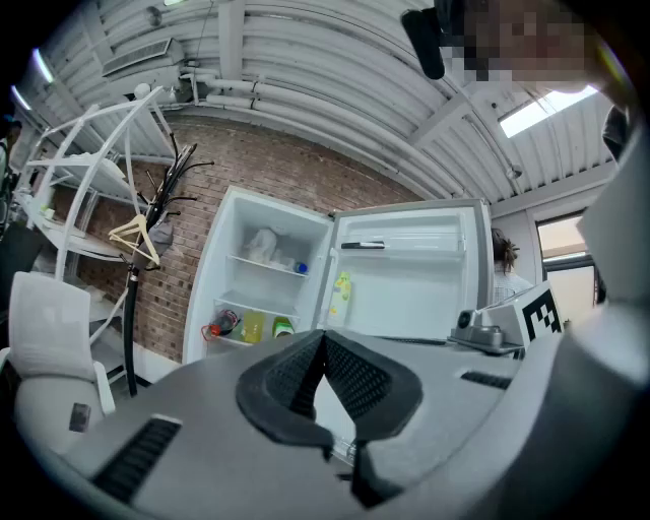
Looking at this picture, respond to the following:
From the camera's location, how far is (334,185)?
4.541 feet

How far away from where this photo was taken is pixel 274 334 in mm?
689

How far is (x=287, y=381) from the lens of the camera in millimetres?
63

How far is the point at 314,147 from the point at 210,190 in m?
1.07

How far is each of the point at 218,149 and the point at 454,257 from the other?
1.81 meters

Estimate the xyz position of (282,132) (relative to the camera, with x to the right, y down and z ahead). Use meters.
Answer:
(-0.443, -1.316, 1.305)

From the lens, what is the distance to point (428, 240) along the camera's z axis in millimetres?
358

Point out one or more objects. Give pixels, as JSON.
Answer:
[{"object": "hanger", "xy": [137, 240]}]

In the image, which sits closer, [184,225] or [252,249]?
[252,249]

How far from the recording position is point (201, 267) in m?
0.47

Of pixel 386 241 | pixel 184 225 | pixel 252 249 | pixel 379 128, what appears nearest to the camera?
pixel 386 241

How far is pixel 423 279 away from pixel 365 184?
145.0 centimetres

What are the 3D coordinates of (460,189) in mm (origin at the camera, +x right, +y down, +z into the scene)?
(1717, -884, 1483)

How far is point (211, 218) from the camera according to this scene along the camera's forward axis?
100.6cm

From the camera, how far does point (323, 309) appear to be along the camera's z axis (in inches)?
19.52

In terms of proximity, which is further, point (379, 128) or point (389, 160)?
point (389, 160)

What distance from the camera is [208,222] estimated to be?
3.264 feet

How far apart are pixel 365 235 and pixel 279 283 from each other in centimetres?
68.2
